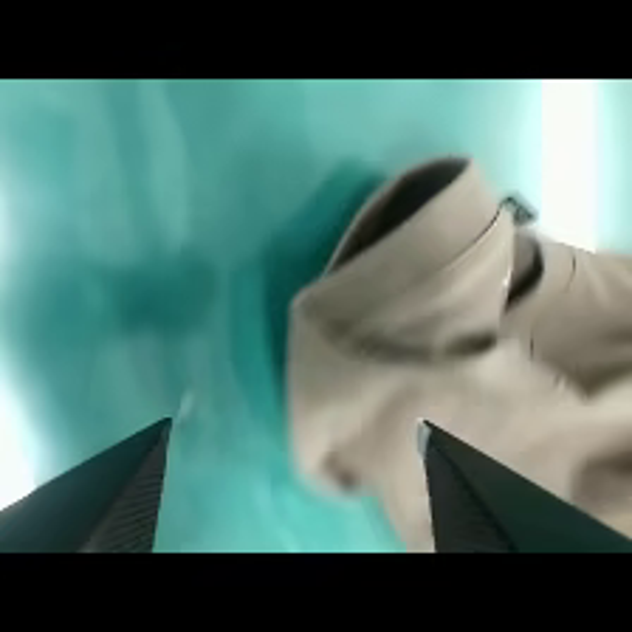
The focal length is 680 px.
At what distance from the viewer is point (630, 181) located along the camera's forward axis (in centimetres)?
29.8
